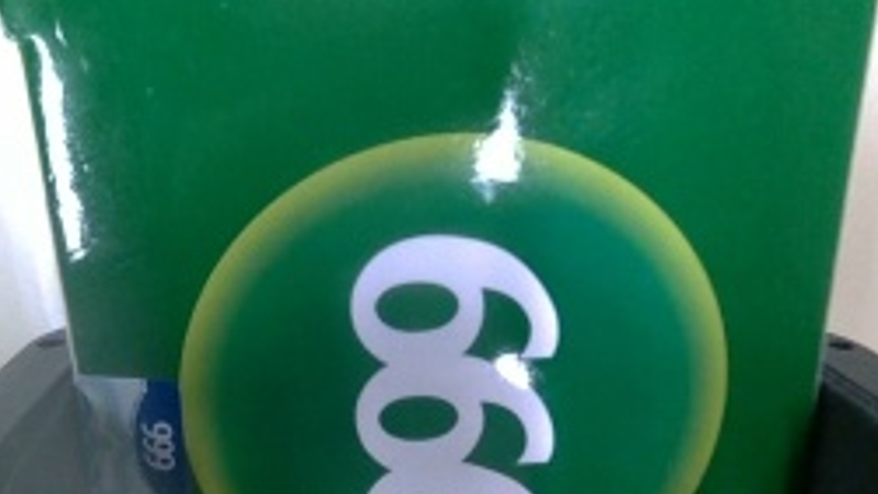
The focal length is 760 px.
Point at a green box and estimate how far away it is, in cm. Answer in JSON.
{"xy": [442, 180], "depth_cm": 6.9}
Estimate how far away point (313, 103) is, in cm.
6.7
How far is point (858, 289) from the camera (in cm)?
16.2
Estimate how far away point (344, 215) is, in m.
0.070
